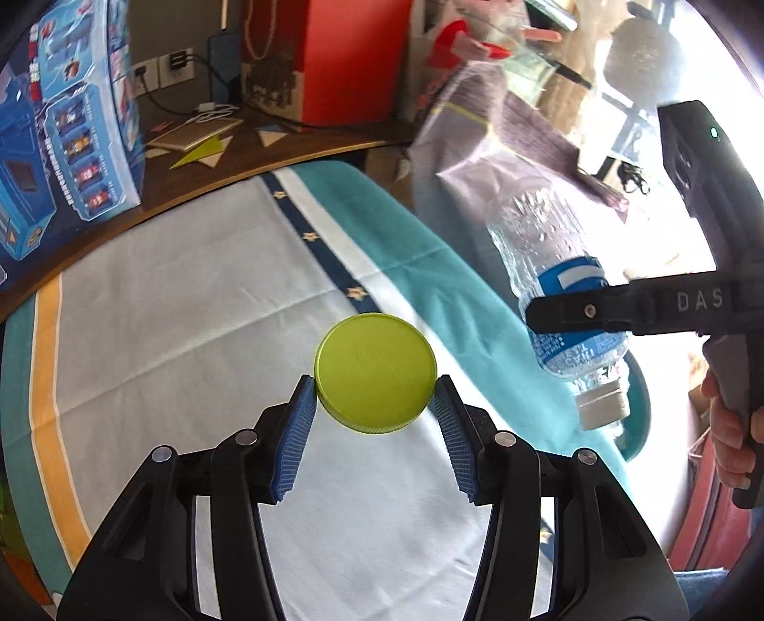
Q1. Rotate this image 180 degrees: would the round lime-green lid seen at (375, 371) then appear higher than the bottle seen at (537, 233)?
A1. Yes

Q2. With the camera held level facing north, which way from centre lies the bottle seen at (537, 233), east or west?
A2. East

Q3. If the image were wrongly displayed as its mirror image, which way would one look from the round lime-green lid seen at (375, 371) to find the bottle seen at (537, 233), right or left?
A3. Left

